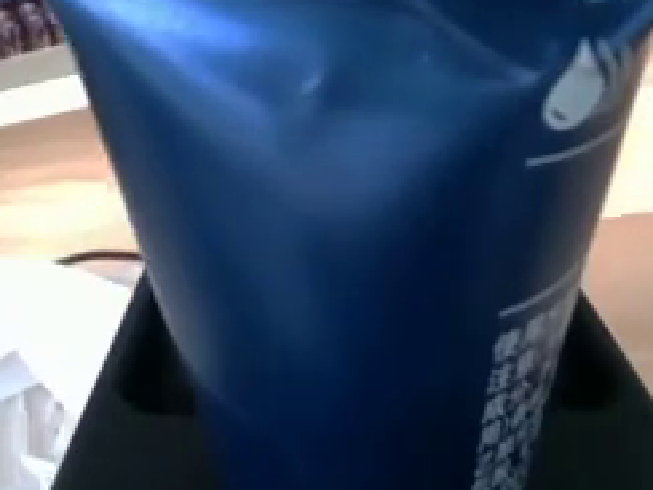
Prompt: Estimate the camera's range to the tube at (x=333, y=105).
Response: The depth is 5.0 centimetres.

Prompt: From where this photo was taken, how far away is point (x=311, y=352)?
Response: Somewhere near 6.0 centimetres.

Prompt: Which of point (x=616, y=445) and point (x=49, y=271) is at the greater distance from the camera?
Response: Farther: point (x=49, y=271)

Prompt: please estimate depth for point (x=36, y=239)
Response: I'd say 64.2 centimetres.

Prompt: Tell me which of point (x=250, y=137) and point (x=103, y=199) is more distant from the lens.
Response: Point (x=103, y=199), it's more distant.

Prompt: Can you tell how far point (x=464, y=81) is from the camera?
Response: I'd estimate 5.1 centimetres.

